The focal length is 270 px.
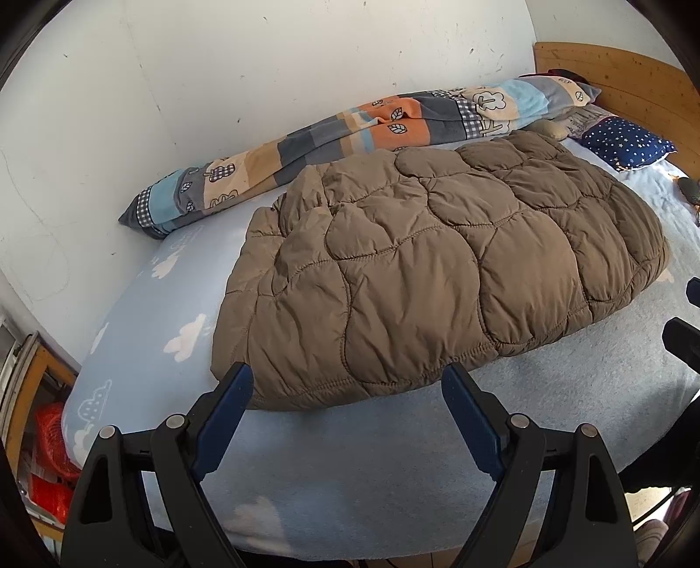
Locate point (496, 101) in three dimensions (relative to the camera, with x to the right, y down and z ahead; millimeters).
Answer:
(449, -576, 565)

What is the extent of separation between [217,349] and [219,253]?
0.407m

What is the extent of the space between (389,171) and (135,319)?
605mm

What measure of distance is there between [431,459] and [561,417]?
12.2cm

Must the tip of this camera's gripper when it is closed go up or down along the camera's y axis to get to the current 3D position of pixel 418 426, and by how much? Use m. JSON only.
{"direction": "down", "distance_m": 0.077}

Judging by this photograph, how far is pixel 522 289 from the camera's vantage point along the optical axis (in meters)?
0.157

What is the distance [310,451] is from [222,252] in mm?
485

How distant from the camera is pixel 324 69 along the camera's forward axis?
34.04 inches

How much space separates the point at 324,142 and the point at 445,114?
0.379 metres

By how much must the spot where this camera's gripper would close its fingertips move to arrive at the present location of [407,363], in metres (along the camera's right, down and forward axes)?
(0.039, 0.012, 0.037)

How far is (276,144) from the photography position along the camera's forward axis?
2.409ft

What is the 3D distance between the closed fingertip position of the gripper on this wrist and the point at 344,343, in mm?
48

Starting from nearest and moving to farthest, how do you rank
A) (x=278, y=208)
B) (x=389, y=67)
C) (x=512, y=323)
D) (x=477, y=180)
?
(x=512, y=323)
(x=477, y=180)
(x=278, y=208)
(x=389, y=67)

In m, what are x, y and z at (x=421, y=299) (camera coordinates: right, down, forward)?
(0.048, 0.005, 0.171)

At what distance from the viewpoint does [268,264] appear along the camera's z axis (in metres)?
0.278

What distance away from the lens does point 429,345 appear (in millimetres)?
164

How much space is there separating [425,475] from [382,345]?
11.6 centimetres

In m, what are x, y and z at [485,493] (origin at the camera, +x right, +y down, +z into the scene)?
(0.104, 0.154, 0.141)

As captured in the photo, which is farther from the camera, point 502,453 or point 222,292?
point 222,292

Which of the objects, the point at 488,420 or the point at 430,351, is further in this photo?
the point at 430,351

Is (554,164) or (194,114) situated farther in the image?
(194,114)

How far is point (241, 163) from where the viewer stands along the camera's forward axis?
73.7 centimetres

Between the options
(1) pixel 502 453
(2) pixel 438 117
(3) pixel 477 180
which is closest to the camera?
(1) pixel 502 453

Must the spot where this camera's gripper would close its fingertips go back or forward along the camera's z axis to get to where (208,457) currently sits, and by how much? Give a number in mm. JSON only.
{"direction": "back", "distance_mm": 67}

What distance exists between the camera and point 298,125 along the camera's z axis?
3.414 ft

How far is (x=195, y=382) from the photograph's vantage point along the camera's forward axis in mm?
294

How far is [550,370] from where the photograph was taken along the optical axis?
187mm
